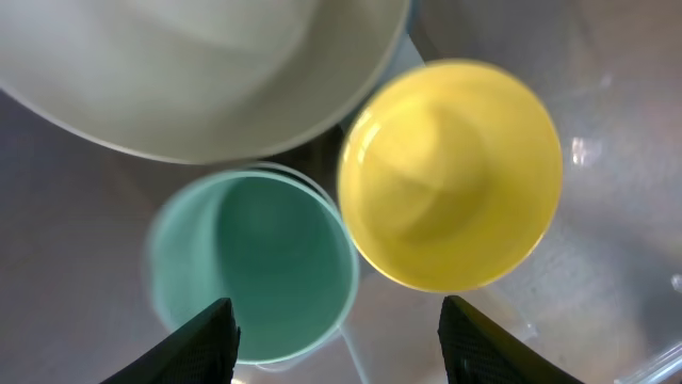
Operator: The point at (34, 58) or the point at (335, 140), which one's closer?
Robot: The point at (34, 58).
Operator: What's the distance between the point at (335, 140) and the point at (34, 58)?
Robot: 15.8 cm.
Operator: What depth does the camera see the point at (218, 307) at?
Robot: 8.4 cm.
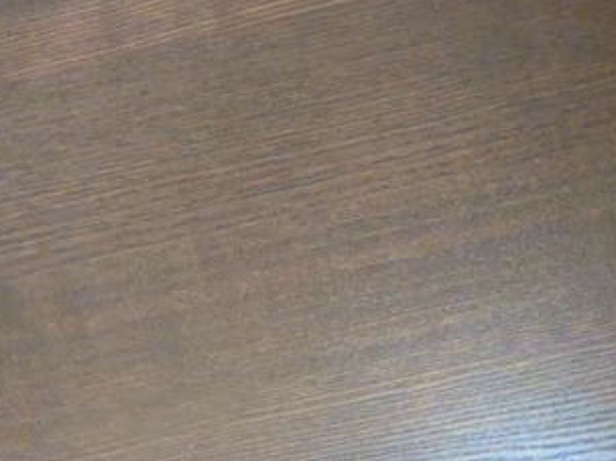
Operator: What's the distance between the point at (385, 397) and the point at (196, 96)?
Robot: 18.8 cm.
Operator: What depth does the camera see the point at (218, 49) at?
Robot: 35.3 cm.
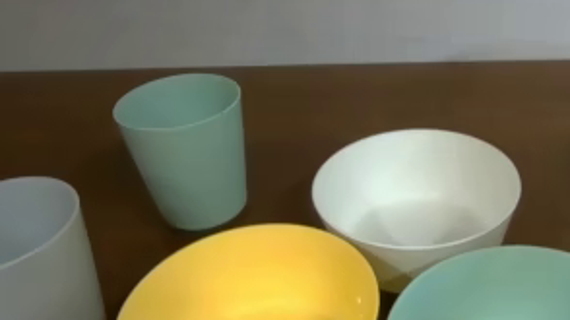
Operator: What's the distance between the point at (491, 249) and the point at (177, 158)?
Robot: 19.1 cm.
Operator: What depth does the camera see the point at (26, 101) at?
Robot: 65.5 cm.
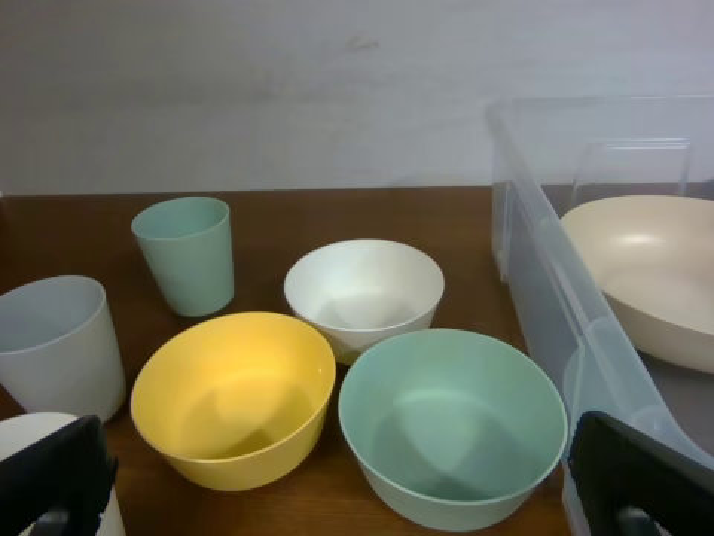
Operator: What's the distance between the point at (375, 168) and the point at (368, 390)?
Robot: 38.2 cm.
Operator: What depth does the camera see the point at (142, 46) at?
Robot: 55.3 cm.
